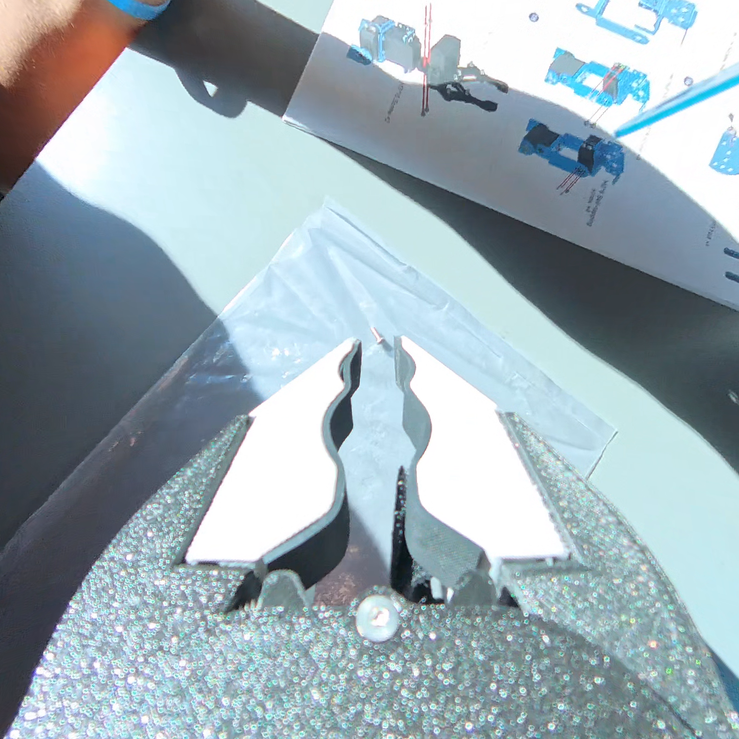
* **pixel (612, 326) depth from viewpoint:** 17.8 cm
* **pixel (517, 23) depth from viewpoint:** 18.9 cm
* **pixel (417, 397) depth from viewpoint:** 10.0 cm
* **pixel (491, 260) depth from viewpoint:** 17.9 cm
